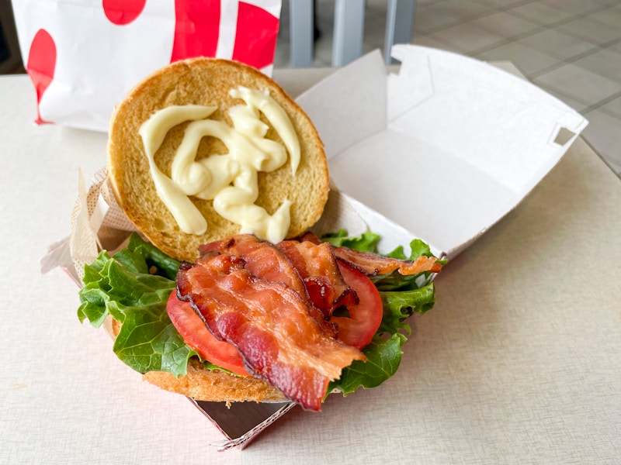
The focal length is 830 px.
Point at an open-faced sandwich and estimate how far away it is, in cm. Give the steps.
Location: (243, 250)
Edges: (134, 89), (345, 393)
Apparent span = √((345 - 134)² + (393 - 89)²) = 370 px
Actual span ≈ 16.9 cm
Depth = focal length × actual span / apparent span = 830 × 16.9 / 370 = 37.9 cm
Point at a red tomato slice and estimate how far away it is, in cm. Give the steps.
Location: (202, 336)
Edges: (167, 302), (249, 375)
Apparent span = √((249 - 167)² + (375 - 302)²) = 110 px
Actual span ≈ 4.5 cm
Depth = focal length × actual span / apparent span = 830 × 4.5 / 110 = 34.0 cm
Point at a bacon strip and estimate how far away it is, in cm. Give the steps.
Location: (265, 326)
Edges: (183, 264), (329, 380)
Apparent span = √((329 - 183)² + (380 - 264)²) = 186 px
Actual span ≈ 7.4 cm
Depth = focal length × actual span / apparent span = 830 × 7.4 / 186 = 33.0 cm
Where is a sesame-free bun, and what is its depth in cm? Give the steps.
Location: (207, 94)
Edges: (109, 137), (327, 173)
Apparent span = √((327 - 109)² + (173 - 137)²) = 221 px
Actual span ≈ 11.1 cm
Depth = focal length × actual span / apparent span = 830 × 11.1 / 221 = 41.7 cm
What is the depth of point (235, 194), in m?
0.414
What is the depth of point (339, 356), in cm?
32.0
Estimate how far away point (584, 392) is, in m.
0.369
